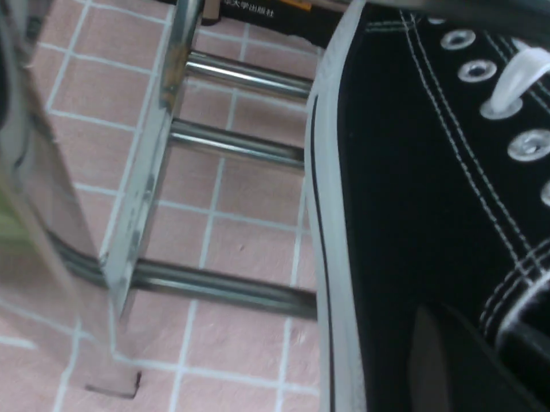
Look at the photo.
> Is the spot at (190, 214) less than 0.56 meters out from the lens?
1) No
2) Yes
2
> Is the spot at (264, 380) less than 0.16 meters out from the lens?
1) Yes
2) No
2
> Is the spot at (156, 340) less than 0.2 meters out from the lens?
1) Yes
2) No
2
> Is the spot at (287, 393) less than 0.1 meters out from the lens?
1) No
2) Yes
1
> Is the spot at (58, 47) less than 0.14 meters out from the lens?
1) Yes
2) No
2
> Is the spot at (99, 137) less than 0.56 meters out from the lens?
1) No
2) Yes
2
